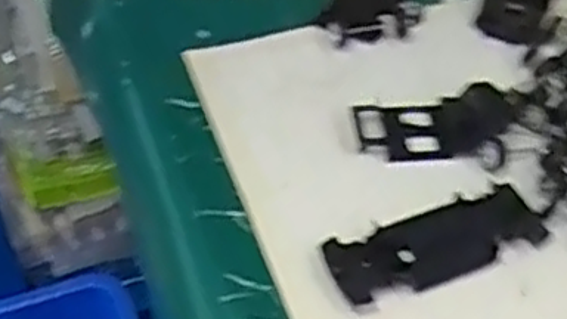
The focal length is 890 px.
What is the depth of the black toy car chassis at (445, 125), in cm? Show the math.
Opposite edges: (352, 109), (516, 120)
Actual span ≈ 10.2 cm
Apparent span = √((516 − 352)² + (120 − 109)²) = 164 px
Depth = focal length × actual span / apparent span = 890 × 10.2 / 164 = 55.4 cm
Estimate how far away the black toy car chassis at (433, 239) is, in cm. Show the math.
Opposite edges: (332, 279), (538, 213)
Actual span ≈ 11.9 cm
Apparent span = √((538 − 332)² + (279 − 213)²) = 216 px
Depth = focal length × actual span / apparent span = 890 × 11.9 / 216 = 49.0 cm
